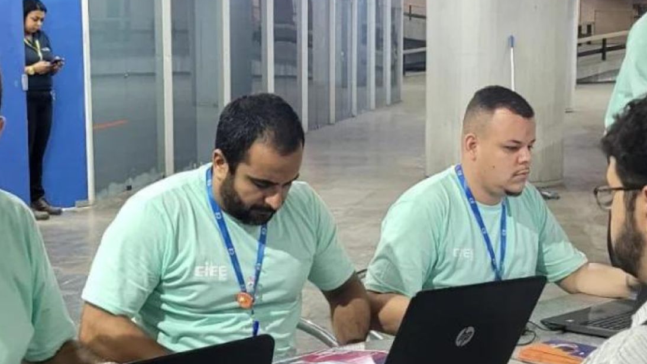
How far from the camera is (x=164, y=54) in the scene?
10142 millimetres

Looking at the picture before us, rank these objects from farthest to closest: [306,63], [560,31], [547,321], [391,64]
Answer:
[391,64] > [306,63] > [560,31] > [547,321]

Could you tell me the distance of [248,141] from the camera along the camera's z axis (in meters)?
2.66

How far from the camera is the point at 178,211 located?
2.74m

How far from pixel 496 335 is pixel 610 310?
792 millimetres

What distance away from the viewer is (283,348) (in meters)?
2.85

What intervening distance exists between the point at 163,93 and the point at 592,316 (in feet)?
25.5

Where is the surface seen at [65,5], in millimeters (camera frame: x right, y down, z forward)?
(-1995, -1365, 8803)

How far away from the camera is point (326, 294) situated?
10.1ft

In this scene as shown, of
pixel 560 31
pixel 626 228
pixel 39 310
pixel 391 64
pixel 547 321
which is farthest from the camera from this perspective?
pixel 391 64

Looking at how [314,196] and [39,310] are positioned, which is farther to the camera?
[314,196]

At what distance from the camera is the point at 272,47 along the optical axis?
44.1 ft

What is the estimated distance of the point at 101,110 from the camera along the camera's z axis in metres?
9.23

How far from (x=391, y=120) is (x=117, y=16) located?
8.57m

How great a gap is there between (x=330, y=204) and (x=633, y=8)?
843 inches

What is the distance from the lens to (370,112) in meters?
19.0

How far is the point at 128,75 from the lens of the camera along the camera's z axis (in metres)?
9.61

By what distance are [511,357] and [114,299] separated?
3.09 ft

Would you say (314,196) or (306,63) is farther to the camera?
(306,63)

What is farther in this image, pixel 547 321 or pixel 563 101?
pixel 563 101

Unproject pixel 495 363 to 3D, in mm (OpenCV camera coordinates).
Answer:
(357, 375, 2278)

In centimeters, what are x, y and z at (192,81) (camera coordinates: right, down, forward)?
(-127, -97, 1096)

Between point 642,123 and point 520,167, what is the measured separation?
1.61 metres
